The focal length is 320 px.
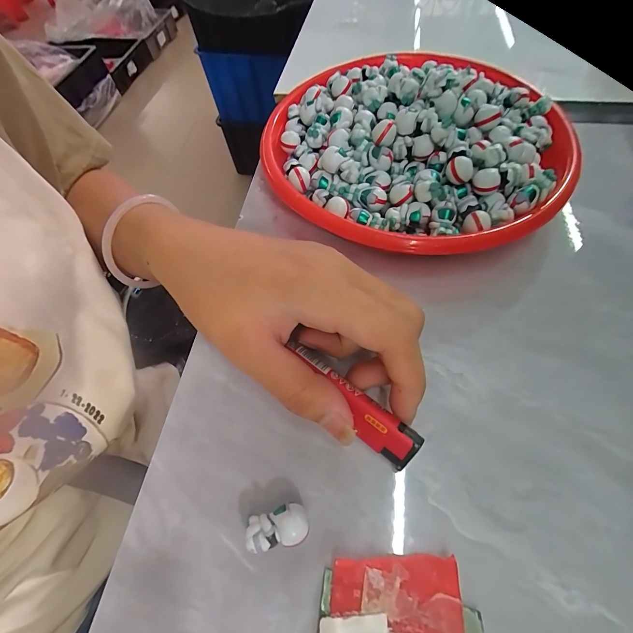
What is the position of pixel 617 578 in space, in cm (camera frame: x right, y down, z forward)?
(11.2, 9.8, 12.1)

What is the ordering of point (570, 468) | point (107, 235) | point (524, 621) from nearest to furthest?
1. point (524, 621)
2. point (570, 468)
3. point (107, 235)

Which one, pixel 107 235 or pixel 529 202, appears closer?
pixel 529 202

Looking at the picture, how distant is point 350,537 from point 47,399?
199 millimetres

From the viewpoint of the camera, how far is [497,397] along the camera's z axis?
0.156m

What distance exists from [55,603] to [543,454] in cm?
31.0

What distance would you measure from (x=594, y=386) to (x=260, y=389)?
0.163 meters

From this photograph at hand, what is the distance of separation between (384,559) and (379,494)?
0.074 feet

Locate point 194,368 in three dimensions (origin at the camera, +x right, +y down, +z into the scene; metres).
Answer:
(-0.065, 0.027, 0.171)

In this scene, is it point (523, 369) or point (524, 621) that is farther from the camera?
point (523, 369)

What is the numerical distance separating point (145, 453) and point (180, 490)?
5.72 inches

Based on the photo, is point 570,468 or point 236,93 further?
point 236,93

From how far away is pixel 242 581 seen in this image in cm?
12.7

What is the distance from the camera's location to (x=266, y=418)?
156mm

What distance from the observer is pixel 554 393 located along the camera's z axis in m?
0.156

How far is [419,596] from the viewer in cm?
11.9

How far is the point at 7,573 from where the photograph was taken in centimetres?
20.1

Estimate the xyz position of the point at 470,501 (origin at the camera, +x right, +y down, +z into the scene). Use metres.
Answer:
(0.064, 0.077, 0.135)

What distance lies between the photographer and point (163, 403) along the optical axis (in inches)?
11.62

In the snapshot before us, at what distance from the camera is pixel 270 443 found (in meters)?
0.151

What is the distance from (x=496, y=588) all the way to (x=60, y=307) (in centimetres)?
25.5

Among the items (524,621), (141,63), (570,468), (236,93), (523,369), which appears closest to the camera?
(524,621)

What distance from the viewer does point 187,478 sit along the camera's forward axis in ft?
0.478
